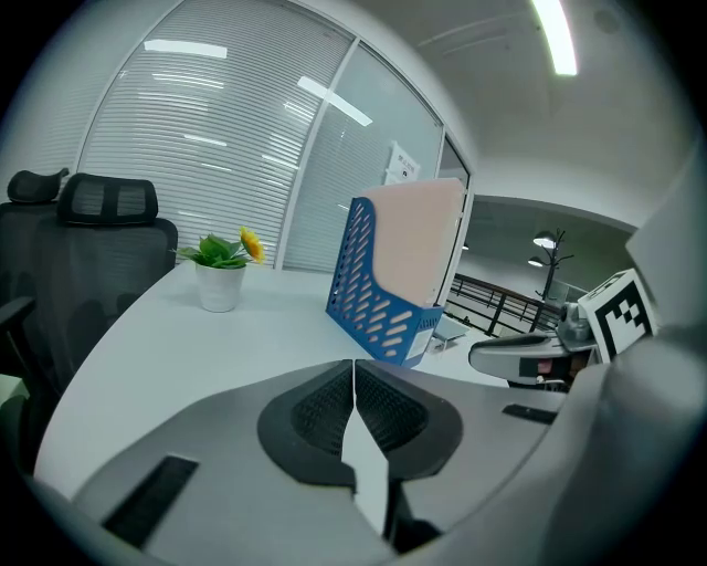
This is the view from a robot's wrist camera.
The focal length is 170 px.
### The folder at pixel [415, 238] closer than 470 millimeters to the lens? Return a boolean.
true

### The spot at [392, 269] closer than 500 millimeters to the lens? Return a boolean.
true

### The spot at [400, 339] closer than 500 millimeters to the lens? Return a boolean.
true

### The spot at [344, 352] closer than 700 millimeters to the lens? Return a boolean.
true

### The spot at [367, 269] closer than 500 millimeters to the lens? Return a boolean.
true

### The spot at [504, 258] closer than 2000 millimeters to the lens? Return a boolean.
false

